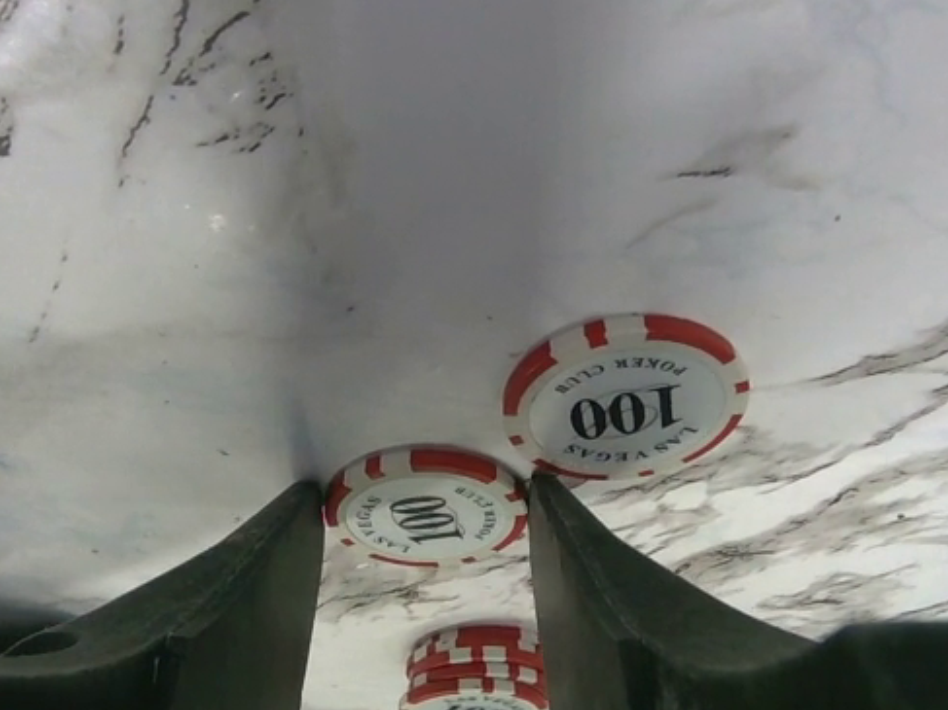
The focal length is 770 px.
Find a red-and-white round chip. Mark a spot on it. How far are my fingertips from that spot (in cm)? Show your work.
Where the fingertips would meet: at (423, 494), depth ~ 14.9 cm
Red-and-white round chip: at (625, 393), depth ~ 12.3 cm
Ahead = object depth - fingertip depth = 12.3 - 14.9 = -2.6 cm
Right of the fingertips ~ 3.3 cm
Down from the fingertips ~ -2.0 cm
Straight-line distance = sqrt(ahead**2 + right**2 + down**2) = sqrt((-2.6)**2 + 3.3**2 + (-2.0)**2) = 4.7 cm
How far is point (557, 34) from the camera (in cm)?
8.0
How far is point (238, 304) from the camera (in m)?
0.110
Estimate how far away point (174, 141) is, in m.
0.090
